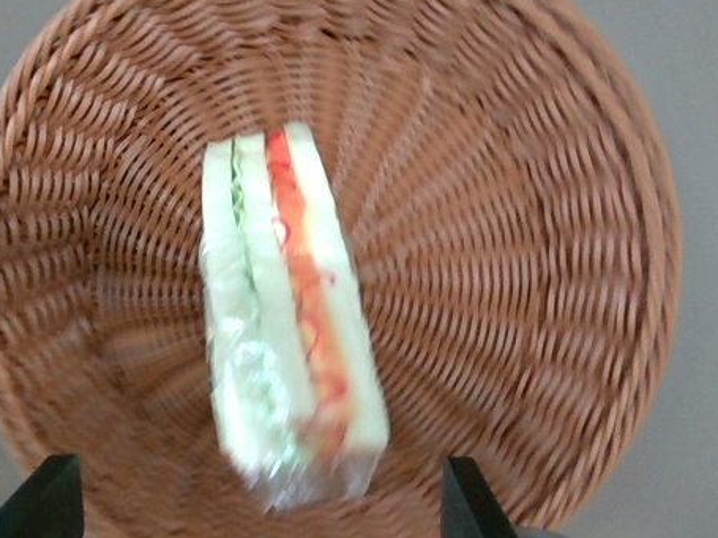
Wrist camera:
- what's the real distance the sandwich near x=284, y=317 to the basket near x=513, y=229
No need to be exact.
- 124 mm.
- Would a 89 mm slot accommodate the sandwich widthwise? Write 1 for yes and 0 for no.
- 1
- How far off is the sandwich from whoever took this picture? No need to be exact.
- 231 mm.
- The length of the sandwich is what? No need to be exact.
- 159 mm.
